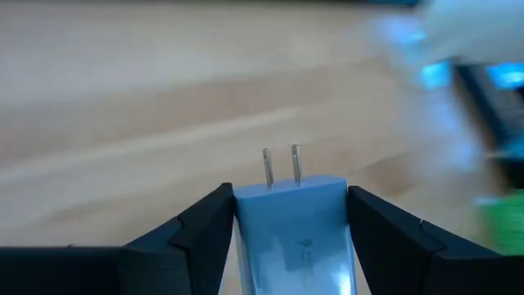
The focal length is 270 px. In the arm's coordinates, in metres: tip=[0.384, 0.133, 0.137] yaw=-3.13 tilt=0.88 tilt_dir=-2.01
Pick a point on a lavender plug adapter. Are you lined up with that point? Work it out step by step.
Lavender plug adapter: at (291, 225)
Going straight down, the gripper lands at: (288, 196)
Gap right in the picture ~ -0.004 m
Gap up in the picture ~ -0.013 m
Picture right, in the arm's axes = (cos(yaw), sin(yaw)) = (cos(-3.13), sin(-3.13)) = (-1.000, -0.012)
Picture up, in the arm's axes = (-sin(yaw), cos(yaw)) = (0.012, -1.000)
Move = gap right * picture right + gap up * picture up = -0.004 * (-1.000, -0.012) + (-0.013) * (0.012, -1.000) = (0.004, 0.013) m
New position = tip + move = (0.384, 0.133) + (0.004, 0.013) = (0.388, 0.146) m
Length of the move = sqrt(0.004**2 + 0.013**2) = 0.014 m
Lined up (within 0.02 m)? 0.014 < 0.02, so yes
